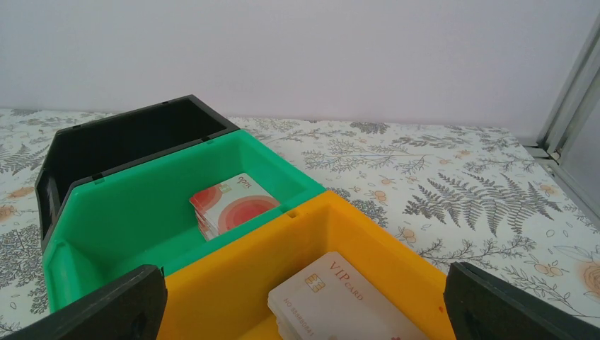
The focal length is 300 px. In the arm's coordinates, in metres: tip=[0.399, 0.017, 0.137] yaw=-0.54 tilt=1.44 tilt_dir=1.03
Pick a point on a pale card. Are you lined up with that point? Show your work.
Pale card: at (332, 297)
Spot straight below the gripper: below the image
Gap right in the image ≈ 0.013 m
Gap up in the image ≈ 0.051 m
Image right, in the arm's axes = (cos(yaw), sin(yaw)) = (cos(-0.54), sin(-0.54)) = (0.858, -0.514)
Image up, in the arm's axes = (-sin(yaw), cos(yaw)) = (0.514, 0.858)
Move = gap right × image right + gap up × image up = 0.013 × (0.858, -0.514) + 0.051 × (0.514, 0.858) = (0.037, 0.037) m
Goal = tip + move = (0.399, 0.017) + (0.037, 0.037) = (0.436, 0.054) m
Length of the move = √(0.037² + 0.037²) = 0.052 m
Lined up (within 0.02 m)? 0.052 ≥ 0.02, so no
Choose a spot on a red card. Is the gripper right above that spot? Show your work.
Red card: at (235, 205)
Spot straight below the gripper: below the image
Gap right in the image ≈ -0.064 m
Gap up in the image ≈ 0.138 m
Image right, in the arm's axes = (cos(yaw), sin(yaw)) = (cos(-0.54), sin(-0.54)) = (0.858, -0.514)
Image up, in the arm's axes = (-sin(yaw), cos(yaw)) = (0.514, 0.858)
Move = gap right × image right + gap up × image up = -0.064 × (0.858, -0.514) + 0.138 × (0.514, 0.858) = (0.016, 0.151) m
Goal = tip + move = (0.399, 0.017) + (0.016, 0.151) = (0.415, 0.168) m
Length of the move = √(0.016² + 0.151²) = 0.152 m
Lined up (within 0.02 m)? 0.152 ≥ 0.02, so no
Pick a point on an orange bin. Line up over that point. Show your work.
Orange bin: at (382, 241)
Spot straight below the gripper: below the image
Gap right in the image ≈ 0.041 m
Gap up in the image ≈ 0.065 m
Image right, in the arm's axes = (cos(yaw), sin(yaw)) = (cos(-0.54), sin(-0.54)) = (0.858, -0.514)
Image up, in the arm's axes = (-sin(yaw), cos(yaw)) = (0.514, 0.858)
Move = gap right × image right + gap up × image up = 0.041 × (0.858, -0.514) + 0.065 × (0.514, 0.858) = (0.069, 0.035) m
Goal = tip + move = (0.399, 0.017) + (0.069, 0.035) = (0.468, 0.052) m
Length of the move = √(0.069² + 0.035²) = 0.077 m
Lined up already (within 0.02 m)? 0.077 ≥ 0.02, so no
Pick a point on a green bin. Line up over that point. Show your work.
Green bin: at (141, 212)
Spot straight below the gripper: below the image
Gap right in the image ≈ -0.139 m
Gap up in the image ≈ 0.127 m
Image right, in the arm's axes = (cos(yaw), sin(yaw)) = (cos(-0.54), sin(-0.54)) = (0.858, -0.514)
Image up, in the arm's axes = (-sin(yaw), cos(yaw)) = (0.514, 0.858)
Move = gap right × image right + gap up × image up = -0.139 × (0.858, -0.514) + 0.127 × (0.514, 0.858) = (-0.054, 0.180) m
Goal = tip + move = (0.399, 0.017) + (-0.054, 0.180) = (0.345, 0.197) m
Length of the move = √((-0.054)² + 0.180²) = 0.188 m
Lined up already (within 0.02 m)? 0.188 ≥ 0.02, so no
